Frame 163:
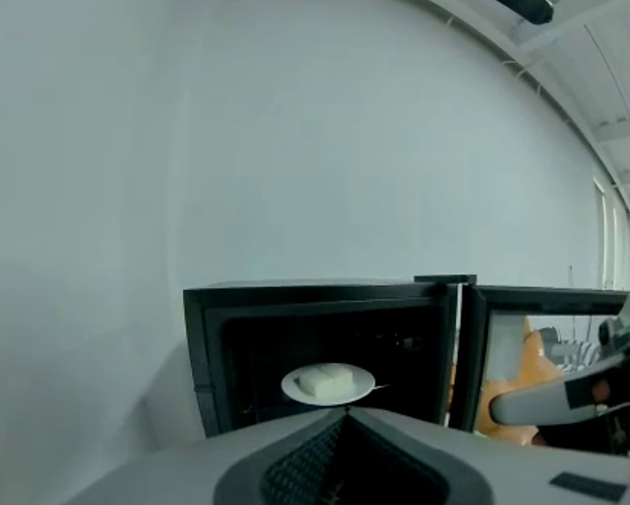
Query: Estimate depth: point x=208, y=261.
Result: around 66.2 cm
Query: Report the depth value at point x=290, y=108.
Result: around 77.8 cm
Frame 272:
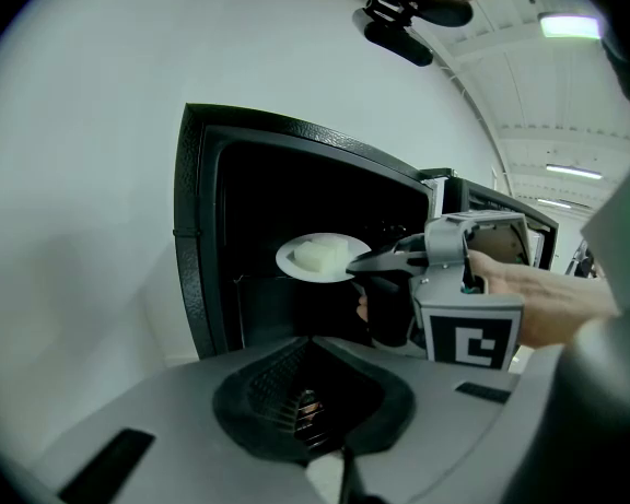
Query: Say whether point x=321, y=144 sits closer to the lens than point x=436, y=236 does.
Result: nope
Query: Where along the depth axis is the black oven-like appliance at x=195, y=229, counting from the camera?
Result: around 12.2 cm
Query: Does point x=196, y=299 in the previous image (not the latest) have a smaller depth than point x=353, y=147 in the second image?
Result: nope
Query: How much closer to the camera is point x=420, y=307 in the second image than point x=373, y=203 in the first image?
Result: 70.4 cm
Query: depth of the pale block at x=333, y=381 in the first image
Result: around 31.3 cm
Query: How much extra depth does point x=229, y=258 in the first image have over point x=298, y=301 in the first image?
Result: around 42.4 cm
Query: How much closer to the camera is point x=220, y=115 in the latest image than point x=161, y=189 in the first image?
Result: 53.9 cm
